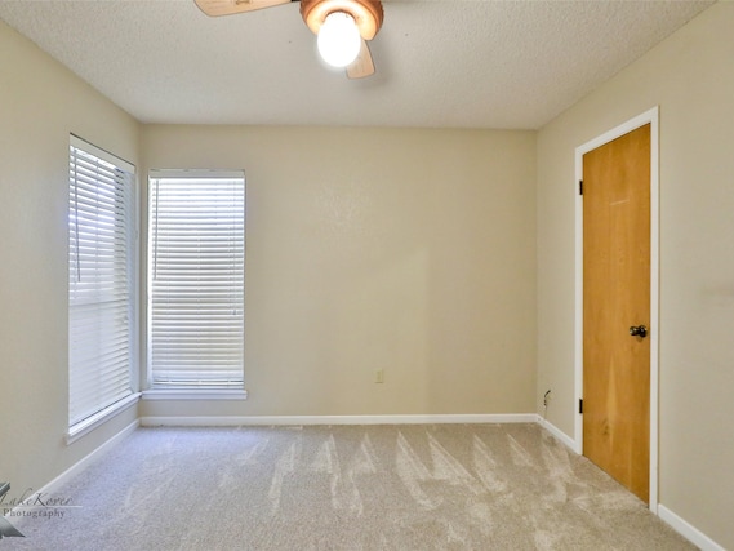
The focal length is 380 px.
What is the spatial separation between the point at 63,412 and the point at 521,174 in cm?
380

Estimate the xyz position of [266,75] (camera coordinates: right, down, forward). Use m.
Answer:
(-0.64, -1.26, 2.42)

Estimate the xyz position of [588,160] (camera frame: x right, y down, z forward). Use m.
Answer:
(1.55, -0.81, 2.72)

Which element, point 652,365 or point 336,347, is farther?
point 336,347

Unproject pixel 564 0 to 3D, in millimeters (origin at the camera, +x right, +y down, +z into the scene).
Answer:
(904, -1261, 1777)

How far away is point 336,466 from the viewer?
102 inches

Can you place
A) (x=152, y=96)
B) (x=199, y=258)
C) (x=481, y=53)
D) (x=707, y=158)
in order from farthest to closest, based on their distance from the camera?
(x=199, y=258) > (x=152, y=96) > (x=481, y=53) > (x=707, y=158)

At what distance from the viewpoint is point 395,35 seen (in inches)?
79.4

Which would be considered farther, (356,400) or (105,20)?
(356,400)

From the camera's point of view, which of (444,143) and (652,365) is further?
(444,143)

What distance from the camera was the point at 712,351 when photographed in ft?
5.94

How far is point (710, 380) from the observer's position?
71.6 inches

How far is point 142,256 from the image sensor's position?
3.22 m

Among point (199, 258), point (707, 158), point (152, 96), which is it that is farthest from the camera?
point (199, 258)

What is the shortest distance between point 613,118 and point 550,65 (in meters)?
0.54

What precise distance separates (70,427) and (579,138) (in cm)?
393

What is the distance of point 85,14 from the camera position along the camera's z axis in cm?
185

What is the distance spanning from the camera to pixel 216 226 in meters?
3.25

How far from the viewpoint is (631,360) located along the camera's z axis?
2.32 m

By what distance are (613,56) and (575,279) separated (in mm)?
1436

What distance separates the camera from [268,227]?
3274 millimetres

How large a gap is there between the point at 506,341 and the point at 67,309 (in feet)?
10.7

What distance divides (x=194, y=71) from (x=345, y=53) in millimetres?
1403
